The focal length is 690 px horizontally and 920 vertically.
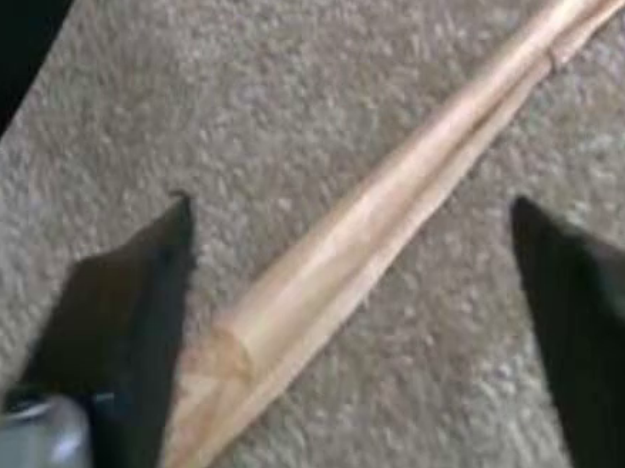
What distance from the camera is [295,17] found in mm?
221

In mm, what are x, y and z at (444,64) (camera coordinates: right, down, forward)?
(38, -37, 202)

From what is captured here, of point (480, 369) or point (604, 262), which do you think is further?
point (480, 369)

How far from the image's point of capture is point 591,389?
0.325 feet

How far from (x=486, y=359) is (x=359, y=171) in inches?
2.11

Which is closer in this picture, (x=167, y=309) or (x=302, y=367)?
(x=167, y=309)

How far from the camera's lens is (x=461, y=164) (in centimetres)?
18.4

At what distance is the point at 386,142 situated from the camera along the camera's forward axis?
19.6 centimetres

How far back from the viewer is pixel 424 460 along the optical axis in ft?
0.521

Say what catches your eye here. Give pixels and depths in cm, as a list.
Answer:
- wooden stick [416,185]: 18.1 cm

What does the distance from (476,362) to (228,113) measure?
9.3 cm

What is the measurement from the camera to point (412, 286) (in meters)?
0.176

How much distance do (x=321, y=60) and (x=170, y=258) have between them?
0.114 m

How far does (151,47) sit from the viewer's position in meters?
0.226

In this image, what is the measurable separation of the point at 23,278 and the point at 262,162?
7.3 cm

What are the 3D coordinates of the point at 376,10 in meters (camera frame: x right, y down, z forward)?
(0.020, -0.052, 0.216)

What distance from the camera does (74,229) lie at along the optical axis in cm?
20.2
